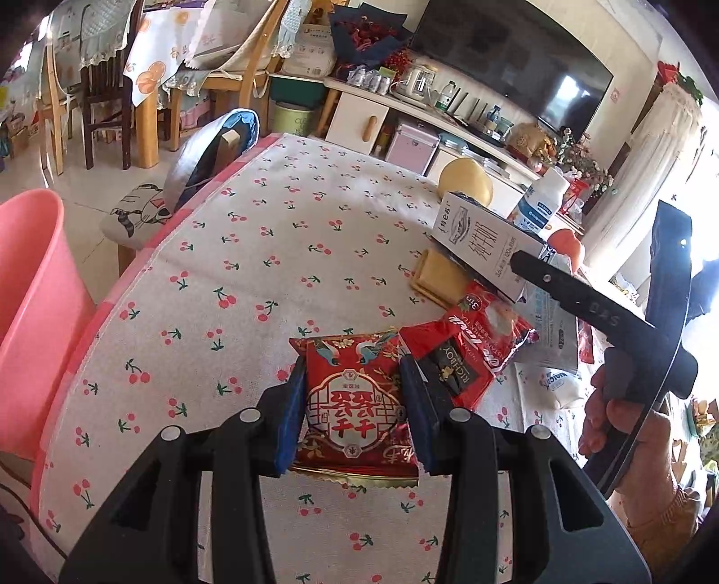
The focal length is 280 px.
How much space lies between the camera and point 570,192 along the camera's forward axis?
1222mm

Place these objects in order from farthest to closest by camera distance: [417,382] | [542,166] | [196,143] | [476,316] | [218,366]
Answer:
1. [542,166]
2. [196,143]
3. [476,316]
4. [218,366]
5. [417,382]

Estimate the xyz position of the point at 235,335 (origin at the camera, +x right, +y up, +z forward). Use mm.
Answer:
(-71, -25, 151)

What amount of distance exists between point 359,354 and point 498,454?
7.0cm

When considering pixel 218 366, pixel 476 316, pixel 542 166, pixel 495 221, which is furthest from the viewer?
pixel 542 166

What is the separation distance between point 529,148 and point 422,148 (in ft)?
2.361

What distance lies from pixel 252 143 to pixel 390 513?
23.40 inches

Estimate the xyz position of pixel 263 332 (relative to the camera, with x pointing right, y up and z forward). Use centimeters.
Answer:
(-5.5, -2.3, 15.9)

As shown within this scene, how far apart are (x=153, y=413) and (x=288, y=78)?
1524 millimetres

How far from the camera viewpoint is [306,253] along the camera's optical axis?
0.214 m

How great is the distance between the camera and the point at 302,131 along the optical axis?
1292 mm

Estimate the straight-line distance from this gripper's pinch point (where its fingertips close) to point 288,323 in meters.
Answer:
0.059

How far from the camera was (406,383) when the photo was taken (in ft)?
0.325

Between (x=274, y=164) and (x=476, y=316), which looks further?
(x=274, y=164)

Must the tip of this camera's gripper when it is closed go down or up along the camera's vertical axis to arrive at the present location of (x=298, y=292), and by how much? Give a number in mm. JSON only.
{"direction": "up", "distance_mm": 36}

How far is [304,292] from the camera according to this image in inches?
7.43

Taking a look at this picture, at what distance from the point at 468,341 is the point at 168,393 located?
0.616 feet

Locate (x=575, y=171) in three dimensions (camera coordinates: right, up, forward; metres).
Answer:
(1.411, 0.779, 1.210)

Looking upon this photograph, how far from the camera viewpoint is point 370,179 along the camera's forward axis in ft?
1.124

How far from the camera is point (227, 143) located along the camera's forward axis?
349 mm

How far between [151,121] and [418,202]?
1242 mm

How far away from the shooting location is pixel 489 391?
0.182m

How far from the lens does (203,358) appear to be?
13.5cm

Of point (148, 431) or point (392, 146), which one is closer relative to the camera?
point (148, 431)

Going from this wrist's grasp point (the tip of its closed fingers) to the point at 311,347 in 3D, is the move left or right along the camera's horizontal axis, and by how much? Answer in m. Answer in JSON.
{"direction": "left", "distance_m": 0.019}

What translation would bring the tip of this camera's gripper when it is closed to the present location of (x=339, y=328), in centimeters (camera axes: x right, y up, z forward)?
(-1.0, 1.2, 4.8)

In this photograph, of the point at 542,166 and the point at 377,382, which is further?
the point at 542,166
